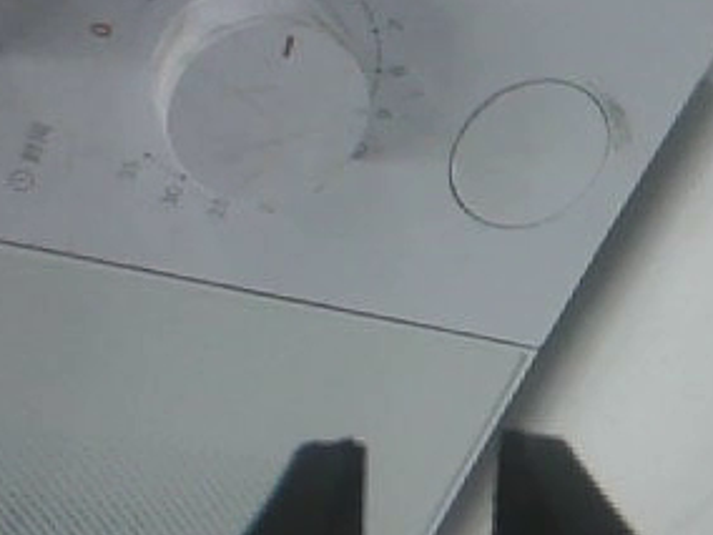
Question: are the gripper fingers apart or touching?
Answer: apart

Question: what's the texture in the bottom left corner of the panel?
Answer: fine diagonal lines

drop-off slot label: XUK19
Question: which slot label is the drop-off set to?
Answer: The drop-off slot label is XUK19.

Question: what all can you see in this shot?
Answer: A white appliance front with a round dial and a circular outline beside it, a pale surface, and two dark gripper fingers.

Question: Planning a pinch grasp on the object at (530,149): how wide is it in centimetres? No need to be exact. Format: JSON
Answer: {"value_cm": 4}

